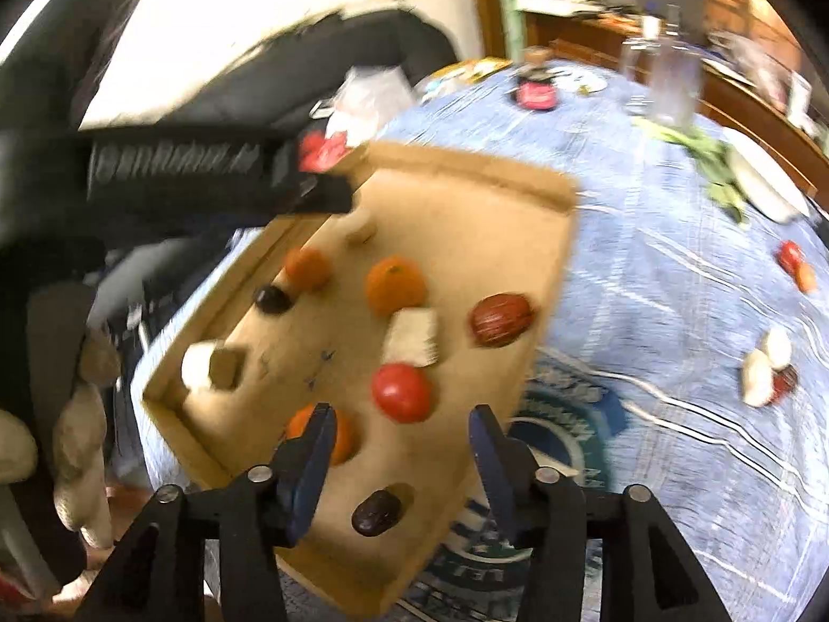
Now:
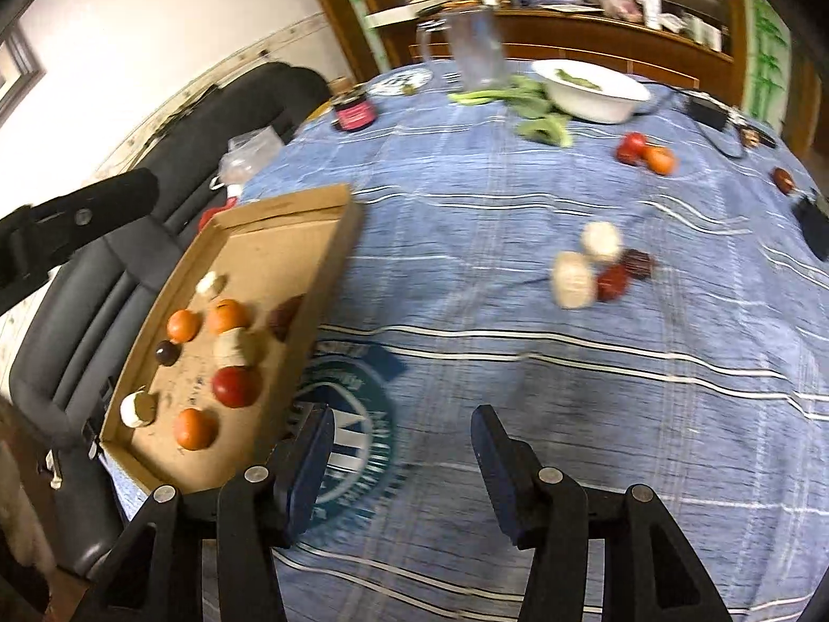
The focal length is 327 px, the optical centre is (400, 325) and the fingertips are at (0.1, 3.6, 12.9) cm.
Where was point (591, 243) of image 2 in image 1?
[773, 349]
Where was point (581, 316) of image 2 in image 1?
[753, 413]
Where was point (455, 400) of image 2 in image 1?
[662, 471]
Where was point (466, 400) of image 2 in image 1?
[670, 472]
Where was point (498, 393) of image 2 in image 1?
[693, 472]
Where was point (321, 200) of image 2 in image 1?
[532, 180]
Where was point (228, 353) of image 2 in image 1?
[418, 345]
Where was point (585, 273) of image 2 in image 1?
[767, 376]
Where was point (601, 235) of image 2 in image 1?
[781, 344]
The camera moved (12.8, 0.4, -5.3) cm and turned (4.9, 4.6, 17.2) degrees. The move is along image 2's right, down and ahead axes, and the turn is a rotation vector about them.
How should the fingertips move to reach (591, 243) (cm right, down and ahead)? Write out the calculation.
In image 1: (773, 349)
Lens distortion: too large to triangulate
Depth ≈ 19.2 cm
Right of the camera ≈ 13.2 cm
Down from the camera ≈ -5.6 cm
From the fingertips = (right, down, depth) − fingertips = (13.2, -5.6, 19.2) − (0.1, 3.6, 12.9) = (13.1, -9.2, 6.3) cm
Between the fingers? no
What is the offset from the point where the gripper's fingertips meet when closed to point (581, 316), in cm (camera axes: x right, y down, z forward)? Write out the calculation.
In image 1: (753, 413)
Lens distortion: too large to triangulate
Depth ≈ 18.8 cm
Right of the camera ≈ 11.7 cm
Down from the camera ≈ -0.6 cm
From the fingertips = (right, down, depth) − fingertips = (11.7, -0.6, 18.8) − (0.1, 3.6, 12.9) = (11.6, -4.2, 5.9) cm
Between the fingers? no
